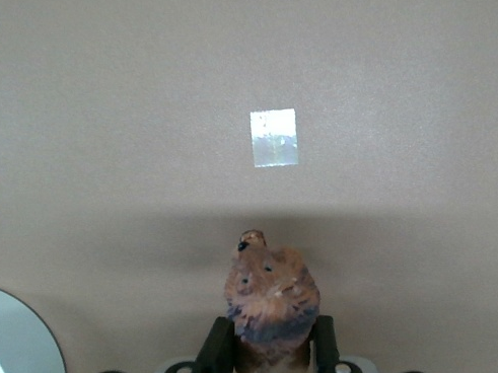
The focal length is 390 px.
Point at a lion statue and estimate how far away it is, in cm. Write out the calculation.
Pixel: (270, 299)
Edges: (234, 330), (311, 330)
Apparent span = 311 - 234 = 77 px
True span ~ 2.7 cm
Depth = focal length * true span / apparent span = 390 * 2.7 / 77 = 13.7 cm
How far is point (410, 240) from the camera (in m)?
0.210
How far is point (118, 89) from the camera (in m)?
0.206
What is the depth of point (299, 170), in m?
0.208
